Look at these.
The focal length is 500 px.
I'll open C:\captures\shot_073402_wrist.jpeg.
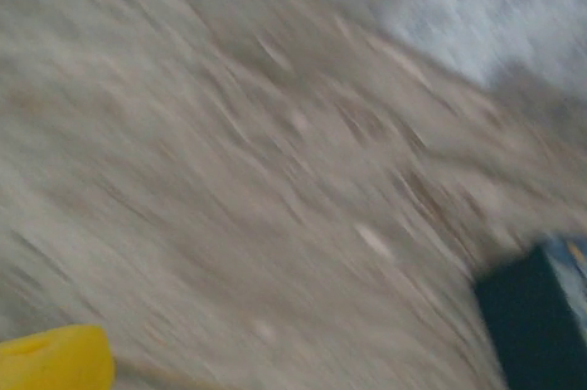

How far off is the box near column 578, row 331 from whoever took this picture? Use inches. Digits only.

12.5

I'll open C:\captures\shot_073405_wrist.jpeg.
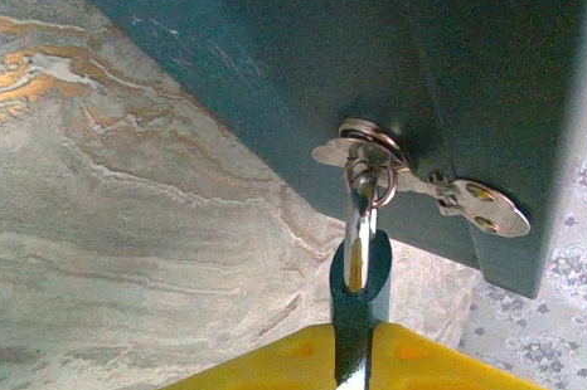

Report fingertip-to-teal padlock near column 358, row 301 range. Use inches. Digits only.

0.6

